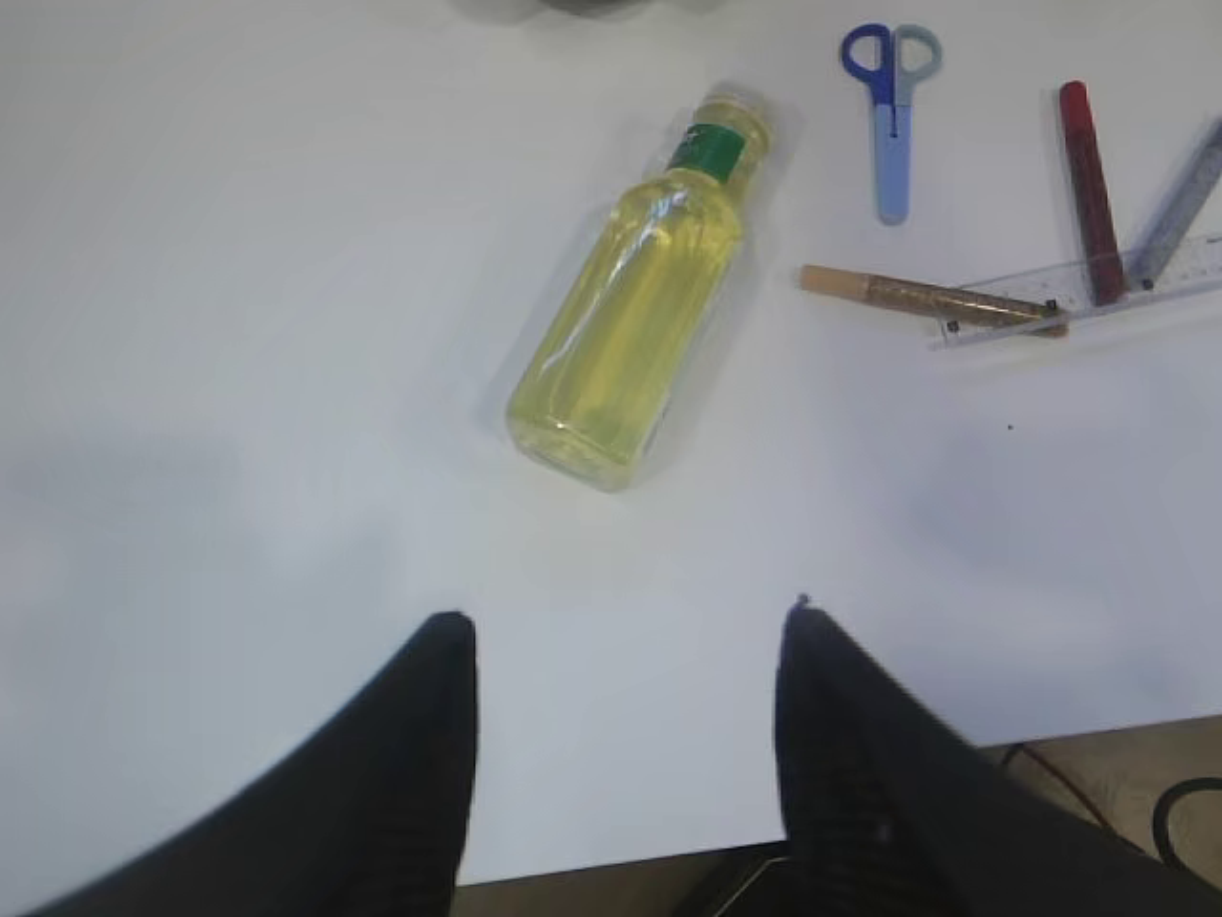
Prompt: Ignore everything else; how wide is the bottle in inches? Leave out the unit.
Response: 2.2

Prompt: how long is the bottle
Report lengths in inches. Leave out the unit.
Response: 7.6

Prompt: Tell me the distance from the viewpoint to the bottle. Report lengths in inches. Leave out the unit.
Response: 15.2

